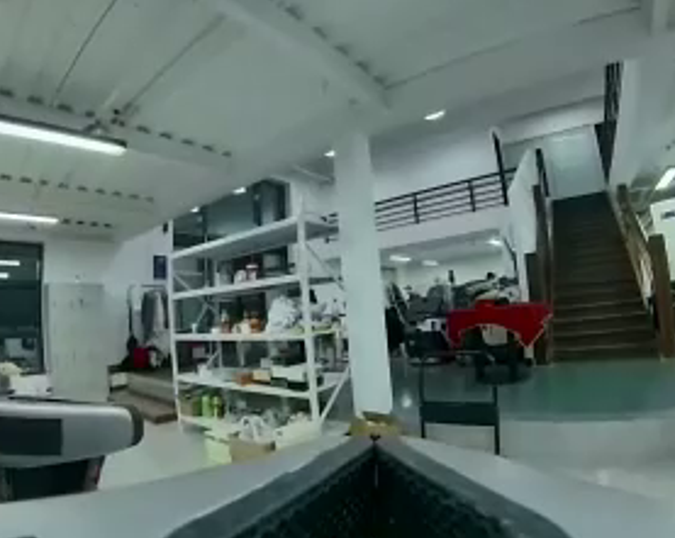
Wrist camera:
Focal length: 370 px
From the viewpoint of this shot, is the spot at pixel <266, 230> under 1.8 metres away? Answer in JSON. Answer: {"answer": false}
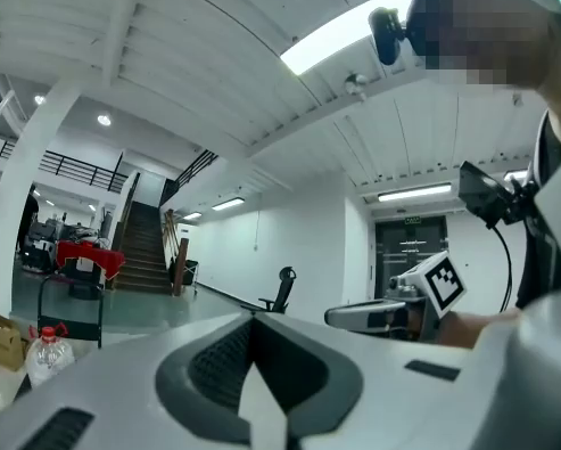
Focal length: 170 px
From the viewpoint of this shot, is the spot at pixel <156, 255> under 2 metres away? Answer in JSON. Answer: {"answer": false}
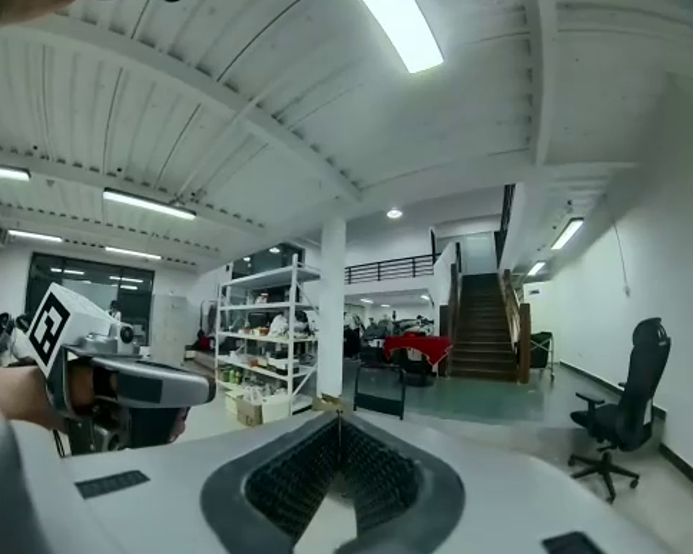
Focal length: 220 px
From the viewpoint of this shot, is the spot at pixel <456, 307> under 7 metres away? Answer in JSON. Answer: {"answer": true}
